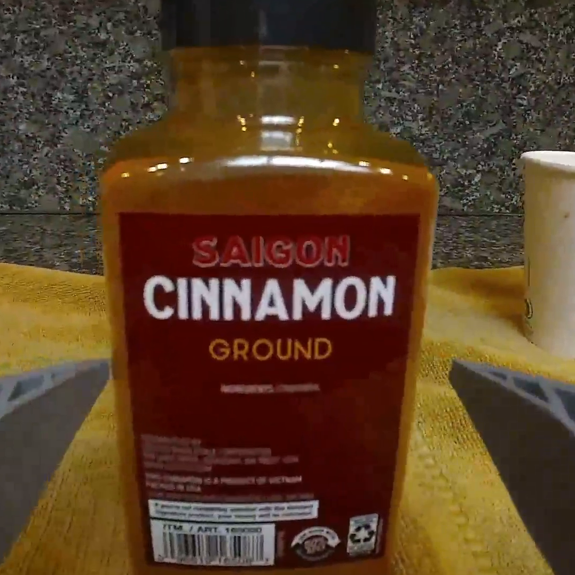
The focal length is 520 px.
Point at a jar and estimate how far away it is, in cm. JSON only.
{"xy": [271, 223], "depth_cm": 10.3}
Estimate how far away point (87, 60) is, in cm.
54.8
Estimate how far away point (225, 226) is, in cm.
10.3
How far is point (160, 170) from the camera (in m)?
0.102
